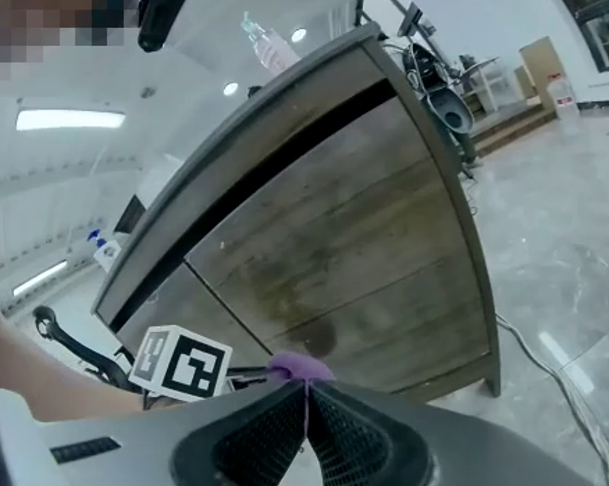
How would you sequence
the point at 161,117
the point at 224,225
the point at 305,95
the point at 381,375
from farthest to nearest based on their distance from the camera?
the point at 161,117 > the point at 381,375 > the point at 224,225 > the point at 305,95

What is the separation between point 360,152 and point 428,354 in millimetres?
343

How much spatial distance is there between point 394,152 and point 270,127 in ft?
0.47

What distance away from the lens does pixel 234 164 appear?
0.25 m

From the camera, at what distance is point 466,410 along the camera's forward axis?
35.0cm

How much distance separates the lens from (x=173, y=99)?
2.39 meters

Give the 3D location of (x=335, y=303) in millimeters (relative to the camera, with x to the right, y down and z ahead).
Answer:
(46, 88, 298)

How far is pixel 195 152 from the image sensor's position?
0.25m

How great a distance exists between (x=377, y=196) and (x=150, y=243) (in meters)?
0.35

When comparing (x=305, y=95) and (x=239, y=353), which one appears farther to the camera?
(x=239, y=353)

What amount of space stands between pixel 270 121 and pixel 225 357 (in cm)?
26.2

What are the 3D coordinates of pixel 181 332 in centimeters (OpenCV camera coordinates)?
(-11.6, 8.0, 16.7)

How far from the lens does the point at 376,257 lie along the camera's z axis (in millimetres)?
268

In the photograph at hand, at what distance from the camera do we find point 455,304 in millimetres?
270

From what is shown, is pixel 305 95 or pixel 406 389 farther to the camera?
pixel 406 389

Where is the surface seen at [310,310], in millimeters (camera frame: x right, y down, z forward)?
(10, 102, 308)

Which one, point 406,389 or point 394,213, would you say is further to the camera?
point 406,389

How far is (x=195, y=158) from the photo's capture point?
247mm

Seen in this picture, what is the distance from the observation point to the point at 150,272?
0.32m

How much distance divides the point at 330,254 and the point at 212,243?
171 millimetres

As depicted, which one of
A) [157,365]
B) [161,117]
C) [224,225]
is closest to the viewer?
[157,365]

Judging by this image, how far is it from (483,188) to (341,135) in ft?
5.56

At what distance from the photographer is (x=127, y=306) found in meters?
0.36
